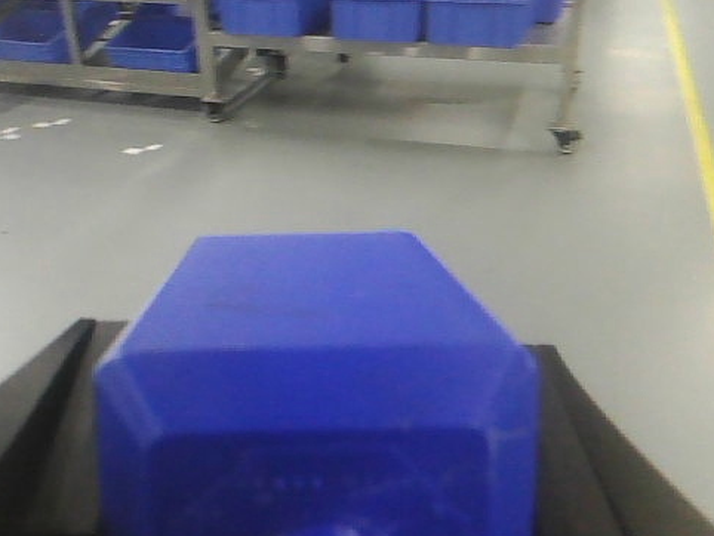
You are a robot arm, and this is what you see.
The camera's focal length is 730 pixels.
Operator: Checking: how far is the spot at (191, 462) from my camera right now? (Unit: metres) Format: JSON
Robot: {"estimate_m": 0.070}
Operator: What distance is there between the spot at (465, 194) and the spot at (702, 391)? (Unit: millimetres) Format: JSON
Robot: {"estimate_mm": 990}
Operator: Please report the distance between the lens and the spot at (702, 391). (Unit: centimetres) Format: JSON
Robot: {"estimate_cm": 159.8}
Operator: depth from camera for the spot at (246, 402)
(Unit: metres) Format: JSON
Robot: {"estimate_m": 0.073}
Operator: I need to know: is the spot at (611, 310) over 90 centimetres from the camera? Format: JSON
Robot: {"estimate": true}
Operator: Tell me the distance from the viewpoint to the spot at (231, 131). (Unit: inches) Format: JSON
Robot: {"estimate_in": 115.0}
